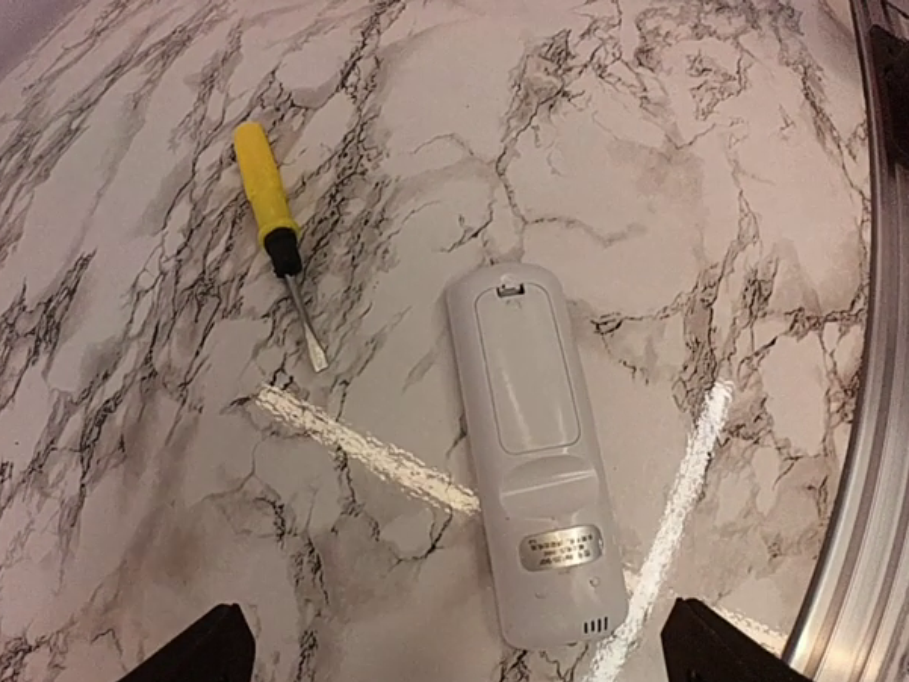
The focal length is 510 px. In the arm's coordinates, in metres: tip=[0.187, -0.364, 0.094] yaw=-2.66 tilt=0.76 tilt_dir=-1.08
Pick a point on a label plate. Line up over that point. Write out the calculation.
Label plate: pixel (563, 549)
Where the gripper would land: (462, 598)
Gap right in the picture ≈ 0.034 m
Gap up in the picture ≈ 0.017 m
Picture right, in the arm's axes = (cos(yaw), sin(yaw)) = (cos(-2.66), sin(-2.66)) = (-0.886, -0.463)
Picture up, in the arm's axes = (-sin(yaw), cos(yaw)) = (0.463, -0.886)
Move = gap right * picture right + gap up * picture up = 0.034 * (-0.886, -0.463) + 0.017 * (0.463, -0.886) = (-0.022, -0.031) m
New position = tip + move = (0.187, -0.364) + (-0.022, -0.031) = (0.165, -0.395) m
Length of the move = sqrt((-0.022)^2 + (-0.031)^2) = 0.038 m
Lined up before moving (within 0.02 m)? 0.038 >= 0.02, so no
